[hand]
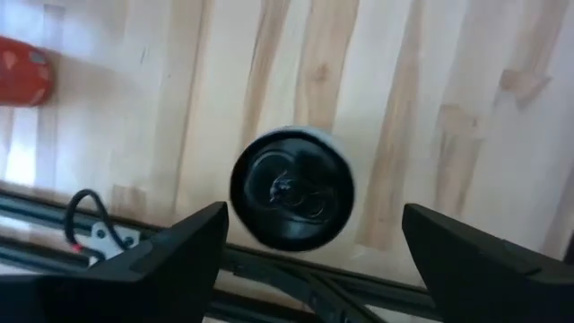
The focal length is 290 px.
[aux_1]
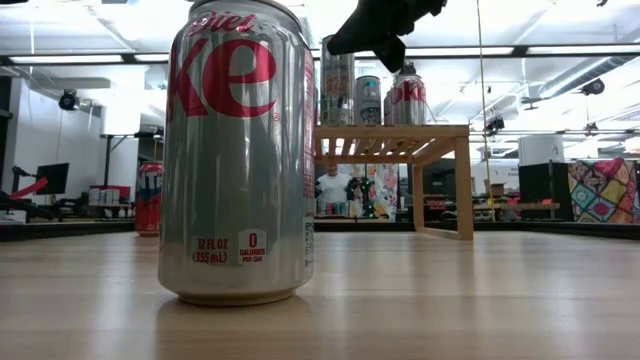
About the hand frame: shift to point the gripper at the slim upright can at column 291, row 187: Left by 0.4 inches / up by 0.3 inches
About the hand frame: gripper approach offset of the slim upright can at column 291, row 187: 0.3 inches
